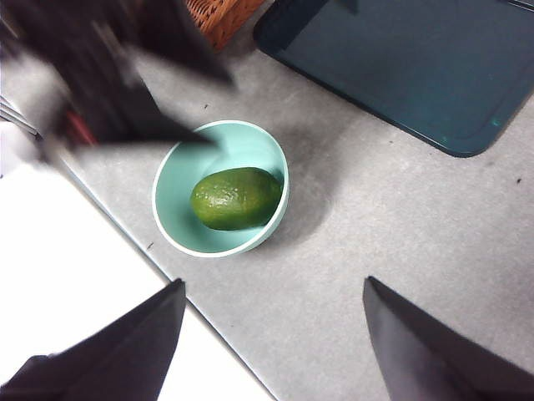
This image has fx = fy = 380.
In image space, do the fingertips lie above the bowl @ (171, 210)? No
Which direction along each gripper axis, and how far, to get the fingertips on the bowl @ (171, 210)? Left: 90 mm, then down: 56 mm, then forward: 199 mm
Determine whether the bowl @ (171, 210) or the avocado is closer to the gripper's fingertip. The avocado
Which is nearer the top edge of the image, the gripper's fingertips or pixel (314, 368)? The gripper's fingertips
